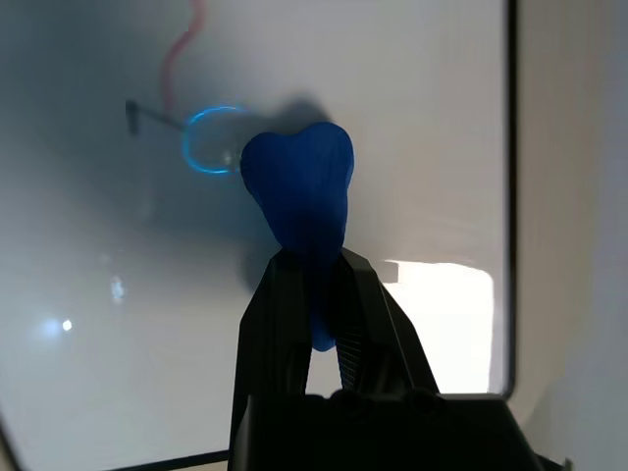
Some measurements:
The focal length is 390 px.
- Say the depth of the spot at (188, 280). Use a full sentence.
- In this image, the depth of the spot at (188, 280) is roughly 15.8 centimetres.
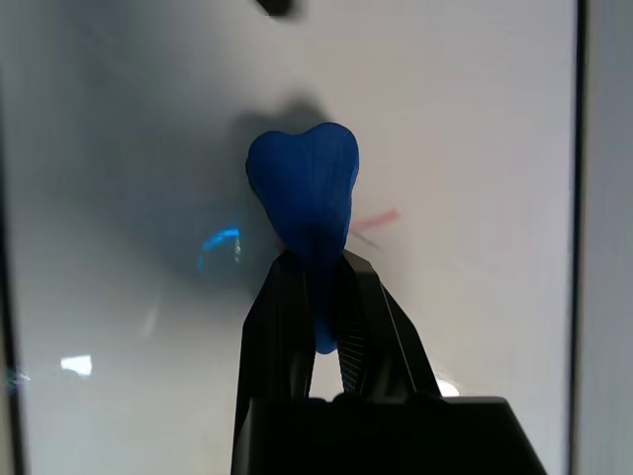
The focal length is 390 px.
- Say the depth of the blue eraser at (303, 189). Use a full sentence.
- In this image, the depth of the blue eraser at (303, 189) is roughly 12.0 centimetres.
